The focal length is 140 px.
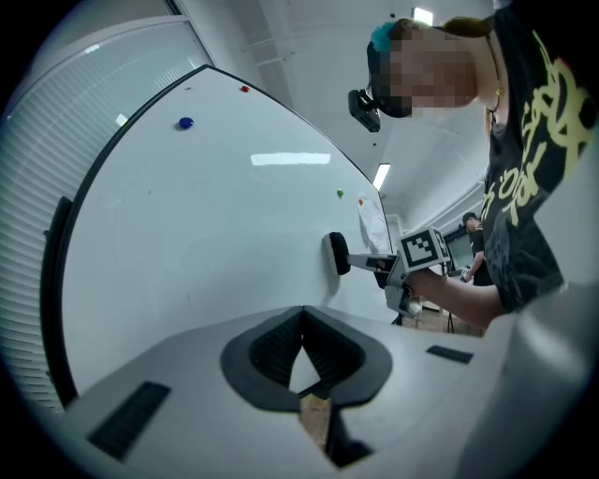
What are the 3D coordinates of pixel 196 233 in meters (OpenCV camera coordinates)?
(-0.163, -0.005, 0.189)

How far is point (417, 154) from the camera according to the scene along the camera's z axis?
240.8cm

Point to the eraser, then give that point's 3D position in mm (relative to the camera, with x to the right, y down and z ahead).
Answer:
[337,252], at (93, 39, 355)

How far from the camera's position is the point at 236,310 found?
197 mm

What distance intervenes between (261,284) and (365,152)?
3541mm

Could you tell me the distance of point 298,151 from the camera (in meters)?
0.424

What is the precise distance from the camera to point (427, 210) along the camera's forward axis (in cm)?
287.4

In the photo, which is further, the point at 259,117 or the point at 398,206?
the point at 398,206

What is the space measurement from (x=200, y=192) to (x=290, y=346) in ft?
0.842

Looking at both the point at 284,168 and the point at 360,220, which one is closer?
the point at 284,168

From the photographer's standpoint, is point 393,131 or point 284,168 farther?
point 393,131

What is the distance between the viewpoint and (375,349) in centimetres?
5.1

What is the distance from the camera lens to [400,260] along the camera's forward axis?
0.728 feet

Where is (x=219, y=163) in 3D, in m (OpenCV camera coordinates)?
(-0.164, -0.148, 0.240)

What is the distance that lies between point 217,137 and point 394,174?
4118mm

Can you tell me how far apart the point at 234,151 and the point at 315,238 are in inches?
11.25

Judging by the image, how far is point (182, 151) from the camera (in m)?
0.194

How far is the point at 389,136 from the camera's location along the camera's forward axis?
2214 millimetres
